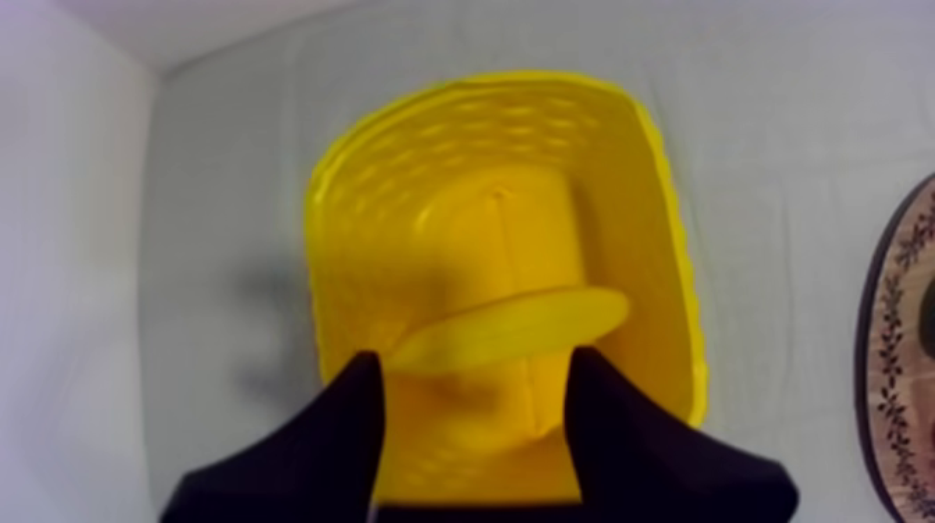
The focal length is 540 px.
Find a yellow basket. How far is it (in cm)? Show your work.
Position in the image: (640, 195)
Edges: (313, 315), (692, 267)
Apparent size = √((692 - 313)² + (315 - 267)²) = 382 px
Actual size ≈ 18.5 cm
Depth = focal length · actual size / apparent size = 540 · 18.5 / 382 = 26.2 cm
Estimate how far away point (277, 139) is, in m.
0.425
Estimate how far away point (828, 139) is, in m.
0.332
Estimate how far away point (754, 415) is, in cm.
31.6
